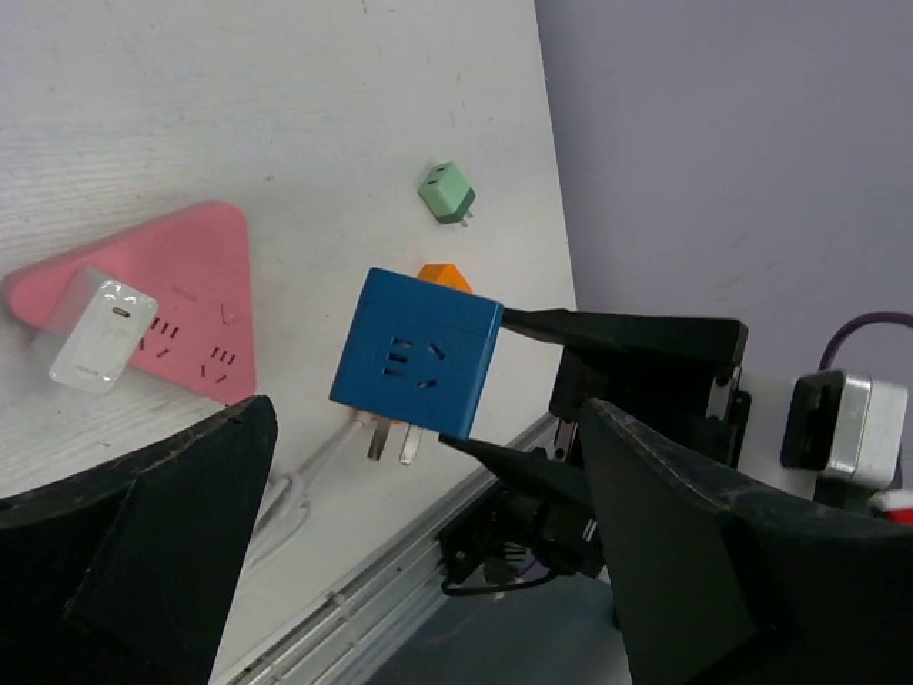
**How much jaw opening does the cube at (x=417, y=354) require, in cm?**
5.9 cm

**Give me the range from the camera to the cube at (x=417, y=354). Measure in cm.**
It's roughly 22.7 cm from the lens.

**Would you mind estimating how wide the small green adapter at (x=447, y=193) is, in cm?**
4.6 cm wide.

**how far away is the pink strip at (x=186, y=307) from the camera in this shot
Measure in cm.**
Close to 34.4 cm.

